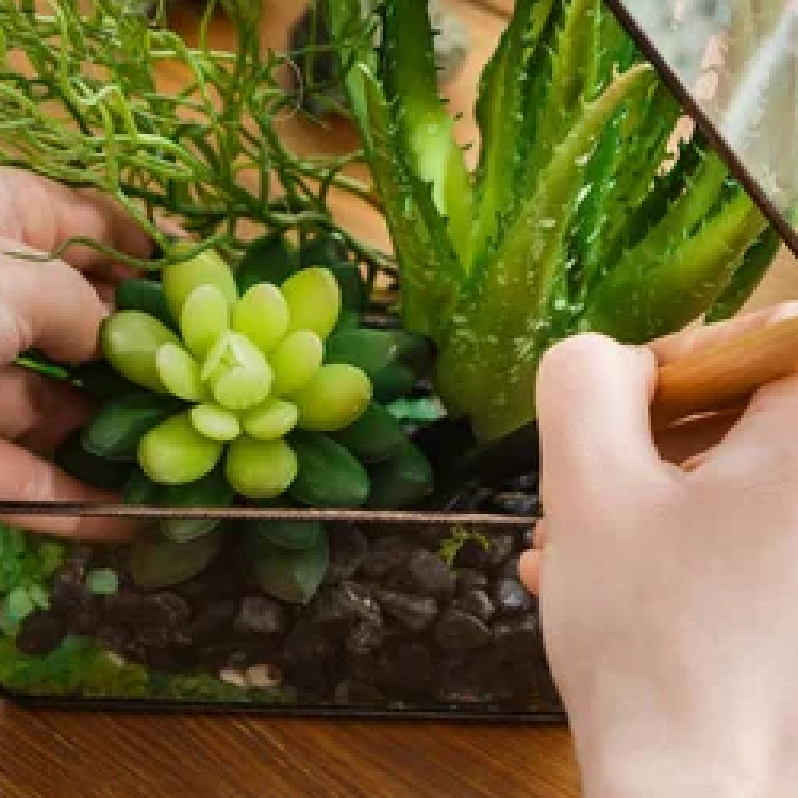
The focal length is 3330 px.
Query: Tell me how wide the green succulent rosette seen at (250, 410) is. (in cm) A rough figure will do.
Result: 8
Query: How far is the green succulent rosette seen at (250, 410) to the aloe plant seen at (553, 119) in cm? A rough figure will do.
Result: 9
